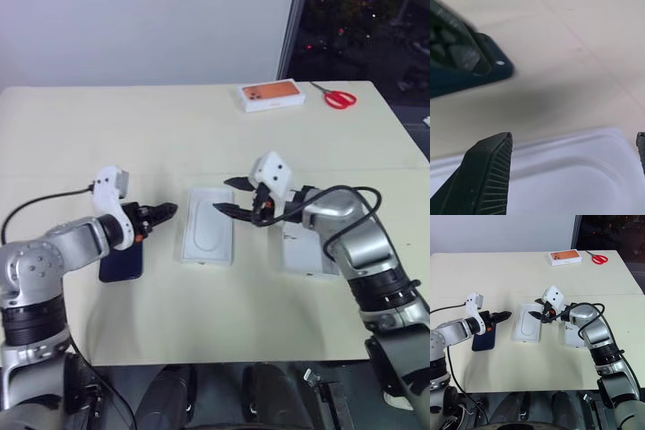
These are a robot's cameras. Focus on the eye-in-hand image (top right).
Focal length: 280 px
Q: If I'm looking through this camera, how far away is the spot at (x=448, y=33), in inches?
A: 5.7
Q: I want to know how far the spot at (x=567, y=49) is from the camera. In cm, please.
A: 36.0
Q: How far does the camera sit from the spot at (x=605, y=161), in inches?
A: 9.3
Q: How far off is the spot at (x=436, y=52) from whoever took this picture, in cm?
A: 14.8
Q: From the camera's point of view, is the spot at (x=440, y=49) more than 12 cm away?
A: yep
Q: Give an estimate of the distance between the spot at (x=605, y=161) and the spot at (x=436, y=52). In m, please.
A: 0.158
